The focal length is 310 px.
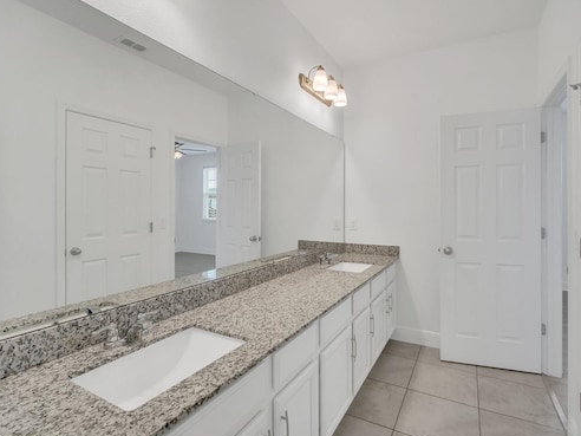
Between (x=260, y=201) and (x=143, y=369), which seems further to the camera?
(x=260, y=201)

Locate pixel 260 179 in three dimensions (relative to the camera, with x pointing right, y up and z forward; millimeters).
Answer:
(-188, 256, 2037)

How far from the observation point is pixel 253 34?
6.13 feet

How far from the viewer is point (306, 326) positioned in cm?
130

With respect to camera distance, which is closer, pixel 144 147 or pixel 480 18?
pixel 144 147

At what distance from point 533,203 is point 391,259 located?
117 centimetres

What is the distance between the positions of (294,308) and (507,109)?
2.40m

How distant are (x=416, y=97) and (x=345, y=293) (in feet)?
6.82

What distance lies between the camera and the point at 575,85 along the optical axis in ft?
4.66

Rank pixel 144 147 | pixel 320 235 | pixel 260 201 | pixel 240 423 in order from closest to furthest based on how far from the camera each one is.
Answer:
1. pixel 240 423
2. pixel 144 147
3. pixel 260 201
4. pixel 320 235

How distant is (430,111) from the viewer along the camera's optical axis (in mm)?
2757

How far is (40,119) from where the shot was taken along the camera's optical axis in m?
0.94

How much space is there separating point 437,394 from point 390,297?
2.60ft

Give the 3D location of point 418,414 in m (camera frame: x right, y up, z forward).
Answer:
(0.80, -1.21, 1.92)

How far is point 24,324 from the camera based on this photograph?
964 millimetres

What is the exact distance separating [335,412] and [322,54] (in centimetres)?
272

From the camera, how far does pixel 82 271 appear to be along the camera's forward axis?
3.59ft

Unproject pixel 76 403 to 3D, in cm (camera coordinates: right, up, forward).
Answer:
(-51, -45, 79)

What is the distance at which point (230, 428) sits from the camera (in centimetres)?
93

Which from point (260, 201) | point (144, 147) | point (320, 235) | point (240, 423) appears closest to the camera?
point (240, 423)

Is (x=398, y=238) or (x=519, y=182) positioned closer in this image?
(x=519, y=182)

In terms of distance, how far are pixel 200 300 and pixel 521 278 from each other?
2341 mm

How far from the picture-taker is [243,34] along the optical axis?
179 centimetres
